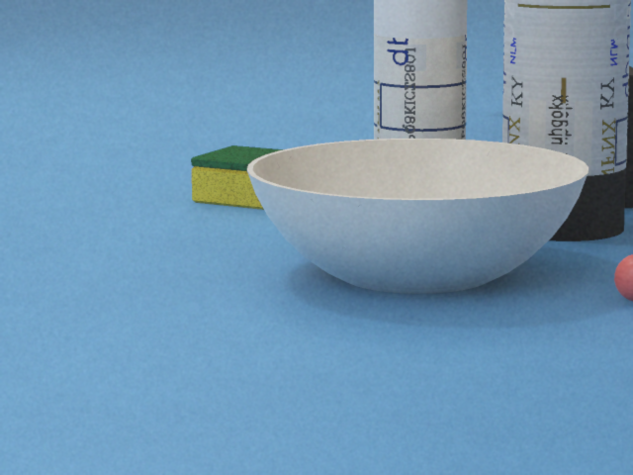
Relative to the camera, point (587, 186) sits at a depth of 109.5cm.
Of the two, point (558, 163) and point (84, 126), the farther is point (84, 126).
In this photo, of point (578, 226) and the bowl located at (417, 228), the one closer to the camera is the bowl located at (417, 228).
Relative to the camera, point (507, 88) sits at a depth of 110.9cm.
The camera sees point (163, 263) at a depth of 105.3cm.
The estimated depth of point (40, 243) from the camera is 110.6cm.
